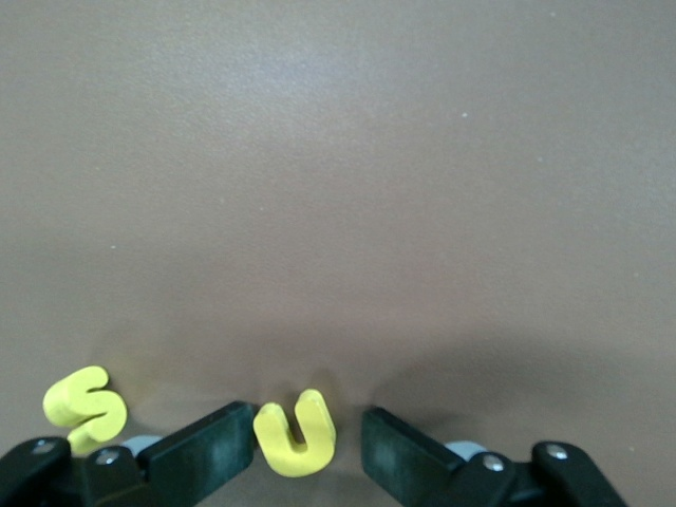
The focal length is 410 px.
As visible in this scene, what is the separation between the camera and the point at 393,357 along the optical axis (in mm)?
136

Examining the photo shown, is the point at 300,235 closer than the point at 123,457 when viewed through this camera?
No

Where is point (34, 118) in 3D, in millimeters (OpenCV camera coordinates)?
(-105, -47, 139)

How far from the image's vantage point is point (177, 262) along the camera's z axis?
13.8cm

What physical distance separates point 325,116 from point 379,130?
18mm

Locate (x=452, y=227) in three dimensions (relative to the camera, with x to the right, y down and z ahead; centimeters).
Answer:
(3.6, -0.9, 13.2)

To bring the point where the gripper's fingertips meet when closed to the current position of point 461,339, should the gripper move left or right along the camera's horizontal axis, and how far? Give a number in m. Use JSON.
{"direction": "right", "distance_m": 0.050}

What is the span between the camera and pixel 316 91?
13.2 cm

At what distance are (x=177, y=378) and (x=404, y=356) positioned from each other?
7.8 centimetres

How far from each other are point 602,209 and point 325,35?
10.4cm

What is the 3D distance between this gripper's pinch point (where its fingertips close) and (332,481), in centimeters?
3.1

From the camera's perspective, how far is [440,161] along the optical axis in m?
0.131

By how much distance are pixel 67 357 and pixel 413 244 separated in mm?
127

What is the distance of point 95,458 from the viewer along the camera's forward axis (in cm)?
10.3

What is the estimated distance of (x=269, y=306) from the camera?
13.7 centimetres

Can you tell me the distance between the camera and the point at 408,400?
136mm

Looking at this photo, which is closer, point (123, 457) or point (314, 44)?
point (123, 457)

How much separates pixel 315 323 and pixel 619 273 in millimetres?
99

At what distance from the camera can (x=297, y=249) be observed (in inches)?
5.33

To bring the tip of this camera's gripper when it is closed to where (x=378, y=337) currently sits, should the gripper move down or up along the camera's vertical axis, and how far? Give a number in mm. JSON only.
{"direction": "up", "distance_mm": 32}

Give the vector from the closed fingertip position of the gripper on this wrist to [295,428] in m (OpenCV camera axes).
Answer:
(-0.005, -0.001, -0.025)

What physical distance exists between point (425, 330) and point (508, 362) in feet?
0.096

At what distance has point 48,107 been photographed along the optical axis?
13.8cm

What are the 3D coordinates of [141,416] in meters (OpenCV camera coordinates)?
(-0.070, 0.057, 0.143)
